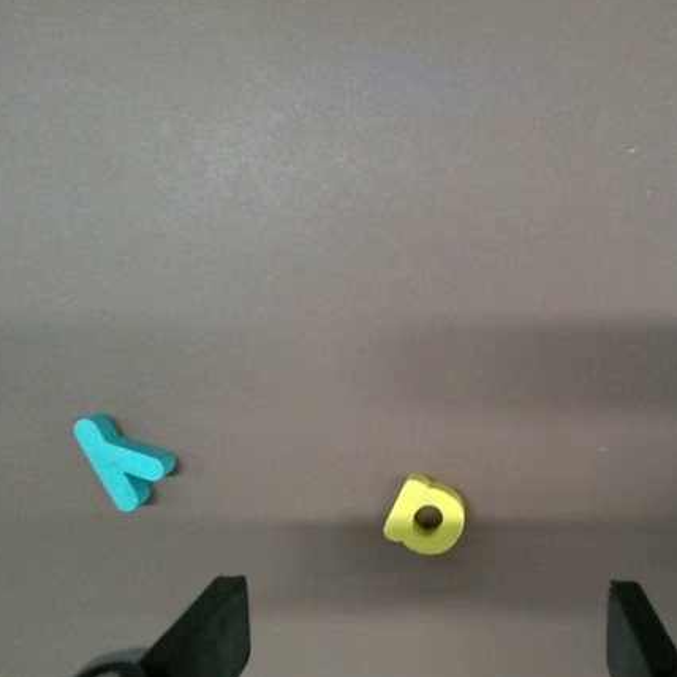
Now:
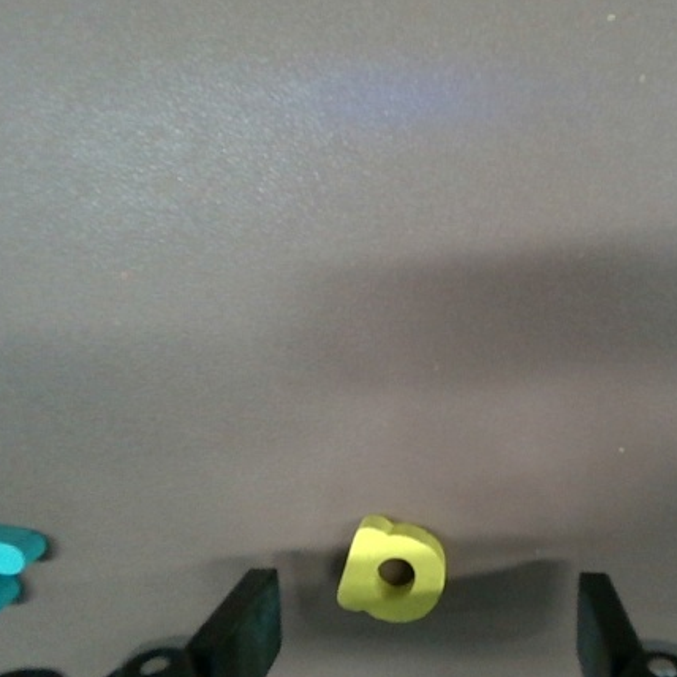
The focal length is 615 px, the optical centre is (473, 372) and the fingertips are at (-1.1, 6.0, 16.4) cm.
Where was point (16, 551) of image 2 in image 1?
[159, 464]
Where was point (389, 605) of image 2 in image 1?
[421, 540]
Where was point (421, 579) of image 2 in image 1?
[447, 524]
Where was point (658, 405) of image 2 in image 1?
[633, 426]
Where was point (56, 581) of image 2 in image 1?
[177, 491]
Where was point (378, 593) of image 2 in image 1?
[414, 531]
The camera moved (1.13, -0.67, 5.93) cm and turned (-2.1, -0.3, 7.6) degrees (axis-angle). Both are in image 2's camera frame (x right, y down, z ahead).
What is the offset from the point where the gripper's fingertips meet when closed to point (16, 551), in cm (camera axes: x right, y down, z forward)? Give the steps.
Match in image 1: (159, 464)
Lens distortion: small
Corrected for the turn = (159, 464) rotated by (2.1, 0.3, -7.6) degrees = (178, 481)
Disparity in x = 178 - 16 = 162 px
Pixels from centre = 178 - 473 = -295 px
Depth = (focal length × move right - pixels from centre × move ahead) / disparity = (615 × 1.13 - (-295) × 5.93) / 162 = (694.95 - (-1749.35)) / 162 = 2444.3 / 162 = 15.1 cm
Right of the camera ≈ -11.4 cm
Down from the camera ≈ 4.5 cm
From the fingertips = (right, down, depth) - fingertips = (-11.4, 4.5, 15.1) - (-1.1, 6.0, 16.4) = (-10.3, -1.5, -1.3) cm
Between the fingers? no
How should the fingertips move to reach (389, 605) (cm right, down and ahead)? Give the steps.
Match in image 1: (421, 540)
Lens distortion: small
Corrected for the turn = (421, 540) rotated by (2.1, 0.3, -7.6) degrees = (446, 521)
Disparity in y = 521 - 605 = -84 px
Pixels from centre = 521 - 372 = 149 px
Depth = (focal length × move down - pixels from centre × move ahead) / disparity = (615 × (-0.67) - 149 × 5.93) / (-84) = (-412.05 - 883.57) / (-84) = -1295.62 / (-84) = 15.4 cm
Right of the camera = (x - centre x) × depth / focal length = (389 - 473) × 15.4 / 615 = -2.1 cm
Down from the camera = (y - centre y) × depth / focal length = (605 - 372) × 15.4 / 615 = 5.8 cm
From the fingertips = (right, down, depth) - fingertips = (-2.1, 5.8, 15.4) - (-1.1, 6.0, 16.4) = (-1.0, -0.2, -1.0) cm
Between the fingers? yes
